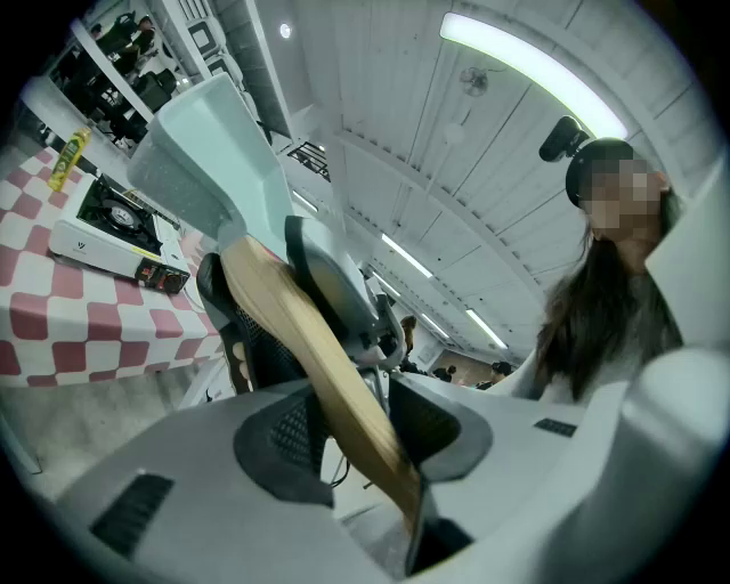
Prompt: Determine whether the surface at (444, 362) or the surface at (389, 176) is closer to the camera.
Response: The surface at (389, 176)

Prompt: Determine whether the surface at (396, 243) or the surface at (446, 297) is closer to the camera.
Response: The surface at (396, 243)

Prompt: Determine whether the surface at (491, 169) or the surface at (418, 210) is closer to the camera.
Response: The surface at (491, 169)

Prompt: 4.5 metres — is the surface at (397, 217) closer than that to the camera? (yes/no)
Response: Yes

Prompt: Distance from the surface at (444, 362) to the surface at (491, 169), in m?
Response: Roughly 4.85 metres

